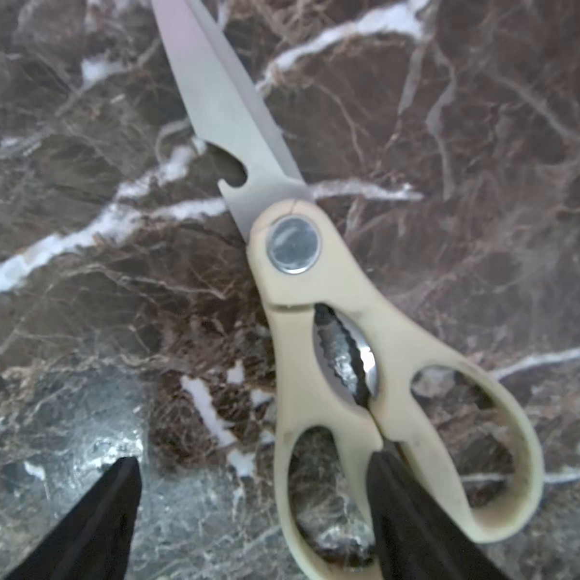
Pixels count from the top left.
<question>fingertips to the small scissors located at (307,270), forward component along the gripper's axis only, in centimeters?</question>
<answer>2.1cm</answer>
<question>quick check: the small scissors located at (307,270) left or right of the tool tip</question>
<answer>Right</answer>
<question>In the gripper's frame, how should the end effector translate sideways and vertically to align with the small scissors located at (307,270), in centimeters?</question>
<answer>Right 1.6cm, up 5.2cm</answer>
